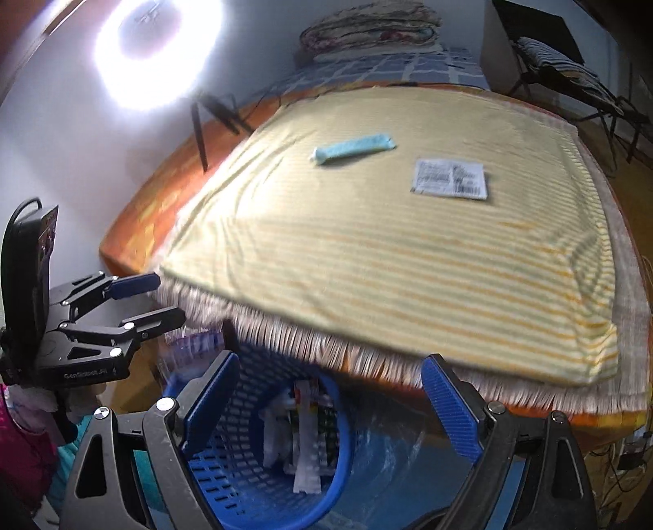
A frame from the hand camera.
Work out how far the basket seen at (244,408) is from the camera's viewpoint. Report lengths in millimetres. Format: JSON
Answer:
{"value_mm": 393}
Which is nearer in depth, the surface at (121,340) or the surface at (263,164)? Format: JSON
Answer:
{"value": "surface at (121,340)"}
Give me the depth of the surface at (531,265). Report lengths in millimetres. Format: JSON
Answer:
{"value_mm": 161}
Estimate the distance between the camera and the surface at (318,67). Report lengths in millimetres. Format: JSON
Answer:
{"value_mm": 882}
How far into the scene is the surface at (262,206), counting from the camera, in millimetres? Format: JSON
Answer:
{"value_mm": 284}
